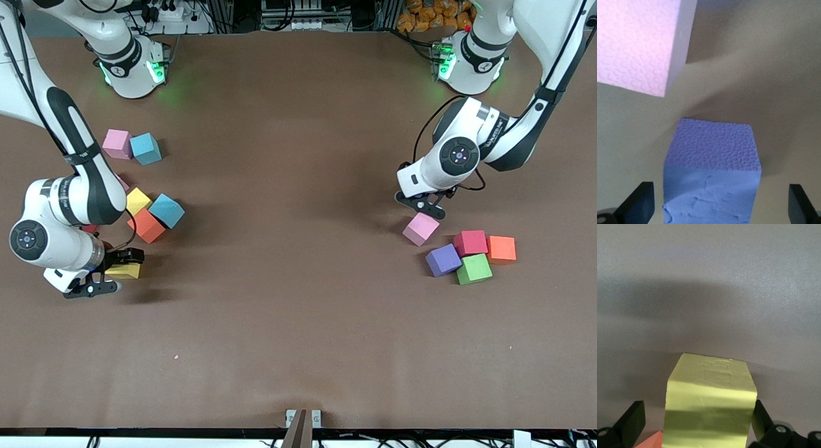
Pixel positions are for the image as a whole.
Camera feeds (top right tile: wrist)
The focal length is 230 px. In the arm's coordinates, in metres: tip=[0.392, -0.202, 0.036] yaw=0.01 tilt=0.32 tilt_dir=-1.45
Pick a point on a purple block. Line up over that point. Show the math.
Purple block: at (711, 184)
Going straight down, the gripper lands at: (721, 195)
Gap right in the picture ≈ -0.006 m
Gap up in the picture ≈ 0.023 m
Picture right, in the arm's axes = (cos(yaw), sin(yaw)) = (cos(0.01), sin(0.01)) = (1.000, 0.010)
Picture up, in the arm's axes = (-sin(yaw), cos(yaw)) = (-0.010, 1.000)
Move = gap right × picture right + gap up × picture up = -0.006 × (1.000, 0.010) + 0.023 × (-0.010, 1.000) = (-0.006, 0.023) m
New position = tip + move = (0.392, -0.202) + (-0.006, 0.023) = (0.386, -0.179) m
Distance to move = √((-0.006)² + 0.023²) = 0.024 m
Already lined up (within 0.02 m)? 0.024 ≥ 0.02, so no
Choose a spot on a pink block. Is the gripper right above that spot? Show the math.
Pink block: at (616, 24)
Going straight down, the gripper lands at: (721, 195)
Gap right in the picture ≈ -0.039 m
Gap up in the picture ≈ 0.118 m
Picture right, in the arm's axes = (cos(yaw), sin(yaw)) = (cos(0.01), sin(0.01)) = (1.000, 0.010)
Picture up, in the arm's axes = (-sin(yaw), cos(yaw)) = (-0.010, 1.000)
Move = gap right × picture right + gap up × picture up = -0.039 × (1.000, 0.010) + 0.118 × (-0.010, 1.000) = (-0.040, 0.118) m
New position = tip + move = (0.392, -0.202) + (-0.040, 0.118) = (0.352, -0.084) m
Distance to move = √((-0.040)² + 0.118²) = 0.125 m
Lined up (within 0.02 m)? 0.125 ≥ 0.02, so no
